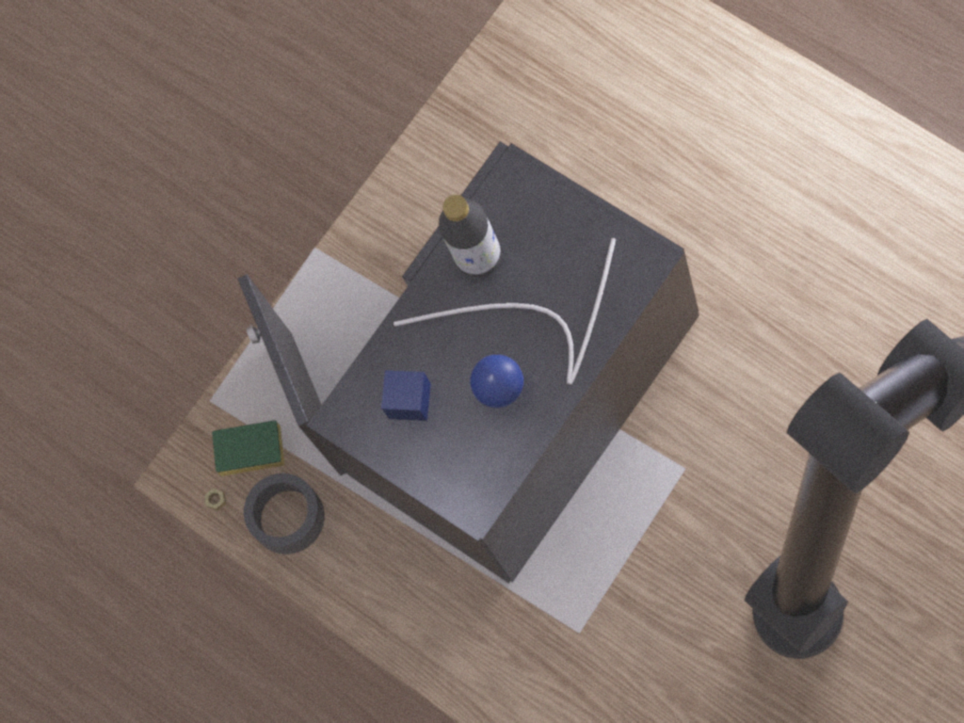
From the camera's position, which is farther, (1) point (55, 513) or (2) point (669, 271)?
(1) point (55, 513)

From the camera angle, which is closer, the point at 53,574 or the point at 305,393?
the point at 305,393

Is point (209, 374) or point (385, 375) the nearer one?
point (385, 375)

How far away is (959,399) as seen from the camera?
2.81 m

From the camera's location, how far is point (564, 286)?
10.391 ft

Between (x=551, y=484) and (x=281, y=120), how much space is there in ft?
4.17

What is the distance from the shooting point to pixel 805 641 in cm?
313.0

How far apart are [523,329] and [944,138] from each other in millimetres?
1199

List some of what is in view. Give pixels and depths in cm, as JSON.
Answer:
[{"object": "bottle", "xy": [469, 236], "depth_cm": 306.0}]

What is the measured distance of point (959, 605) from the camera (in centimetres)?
323.3

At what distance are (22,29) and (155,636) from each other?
3.717ft

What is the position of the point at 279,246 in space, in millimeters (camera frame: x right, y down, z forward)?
(-343, -195, 4203)

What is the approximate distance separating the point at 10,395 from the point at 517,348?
134.5 cm

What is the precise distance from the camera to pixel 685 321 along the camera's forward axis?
3355 millimetres

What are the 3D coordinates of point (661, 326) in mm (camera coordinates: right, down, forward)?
(235, -46, 3259)

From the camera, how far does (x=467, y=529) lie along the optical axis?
3093mm

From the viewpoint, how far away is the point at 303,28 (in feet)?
14.16

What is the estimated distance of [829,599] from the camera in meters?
3.13
